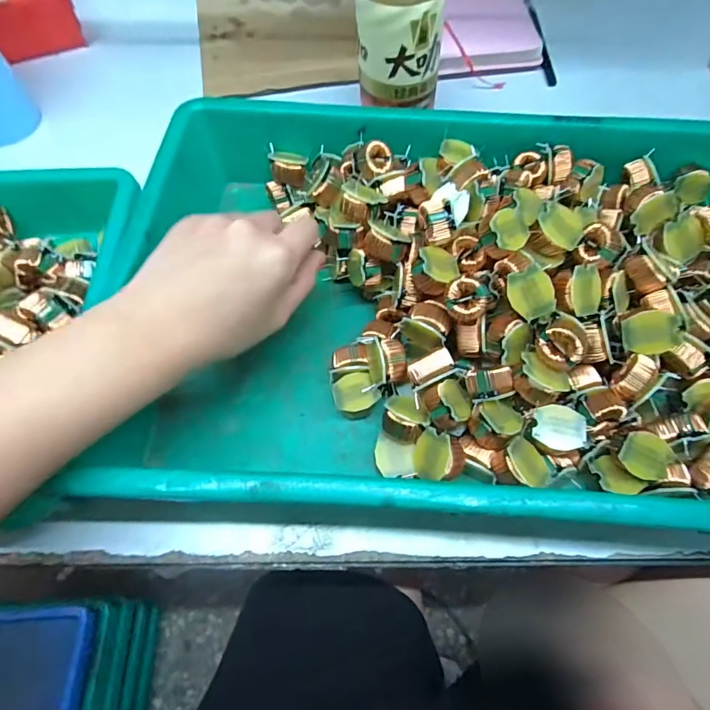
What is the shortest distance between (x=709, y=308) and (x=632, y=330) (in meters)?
0.059

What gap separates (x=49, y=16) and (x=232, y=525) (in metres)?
0.546

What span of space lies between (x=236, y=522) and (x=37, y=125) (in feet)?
1.447

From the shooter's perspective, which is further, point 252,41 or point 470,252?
point 252,41

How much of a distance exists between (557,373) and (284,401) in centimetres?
18.1

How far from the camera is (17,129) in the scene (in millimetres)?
450

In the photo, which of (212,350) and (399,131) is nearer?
(212,350)

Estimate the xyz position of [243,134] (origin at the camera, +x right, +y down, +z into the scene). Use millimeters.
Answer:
(-87, -178, 360)

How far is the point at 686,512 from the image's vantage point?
0.693 ft

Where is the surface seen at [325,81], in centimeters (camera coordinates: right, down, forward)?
(-2.8, -28.3, 45.2)

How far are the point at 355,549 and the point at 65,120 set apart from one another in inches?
20.15

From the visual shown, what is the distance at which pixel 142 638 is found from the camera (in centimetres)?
86.4

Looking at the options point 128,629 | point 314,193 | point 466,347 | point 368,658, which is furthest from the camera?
point 128,629

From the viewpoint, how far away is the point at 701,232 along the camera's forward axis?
10.82 inches

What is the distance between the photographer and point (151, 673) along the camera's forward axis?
884 mm

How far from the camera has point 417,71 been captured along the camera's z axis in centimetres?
34.9

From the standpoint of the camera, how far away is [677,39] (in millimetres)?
489

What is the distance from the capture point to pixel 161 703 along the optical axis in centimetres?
88.4

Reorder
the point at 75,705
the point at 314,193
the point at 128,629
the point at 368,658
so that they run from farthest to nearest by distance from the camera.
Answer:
the point at 128,629 > the point at 75,705 > the point at 368,658 > the point at 314,193

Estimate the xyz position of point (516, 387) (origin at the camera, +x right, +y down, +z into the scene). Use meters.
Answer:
(0.098, 0.019, 0.267)

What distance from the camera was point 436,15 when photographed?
12.47 inches

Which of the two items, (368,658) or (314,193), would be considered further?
(368,658)

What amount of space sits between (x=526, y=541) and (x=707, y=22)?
0.610 metres
